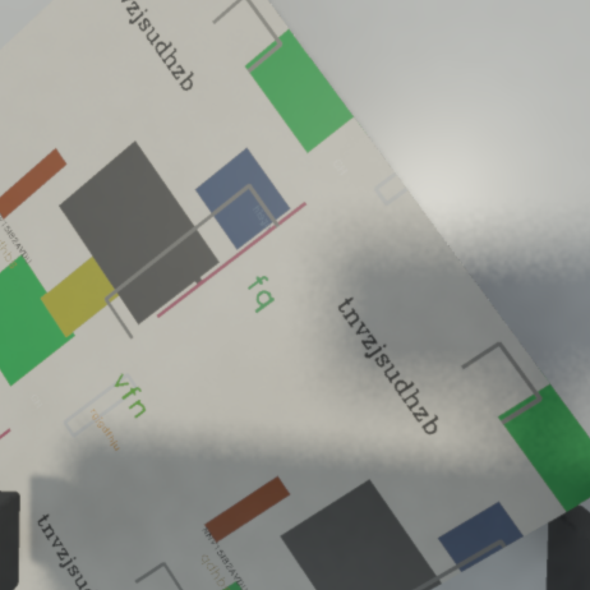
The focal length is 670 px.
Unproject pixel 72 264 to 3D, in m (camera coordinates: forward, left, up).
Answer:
(0.145, 0.048, 0.006)

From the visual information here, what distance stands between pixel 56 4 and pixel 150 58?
25 mm

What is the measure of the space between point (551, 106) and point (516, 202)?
0.82 inches

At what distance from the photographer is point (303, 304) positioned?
0.134 m

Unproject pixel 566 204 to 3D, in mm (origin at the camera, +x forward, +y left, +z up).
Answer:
(141, -57, 19)

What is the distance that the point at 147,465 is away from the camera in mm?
144

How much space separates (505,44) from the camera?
0.464 ft

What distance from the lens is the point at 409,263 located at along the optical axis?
12.8 cm

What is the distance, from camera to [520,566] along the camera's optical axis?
0.147 meters

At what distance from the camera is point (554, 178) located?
14.1cm

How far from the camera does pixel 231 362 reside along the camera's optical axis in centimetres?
13.8

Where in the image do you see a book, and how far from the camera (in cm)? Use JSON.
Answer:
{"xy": [216, 322], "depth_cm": 13.8}

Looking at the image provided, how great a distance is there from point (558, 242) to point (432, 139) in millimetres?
34

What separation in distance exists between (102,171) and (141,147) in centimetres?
1.0

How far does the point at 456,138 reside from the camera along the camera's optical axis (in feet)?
0.476
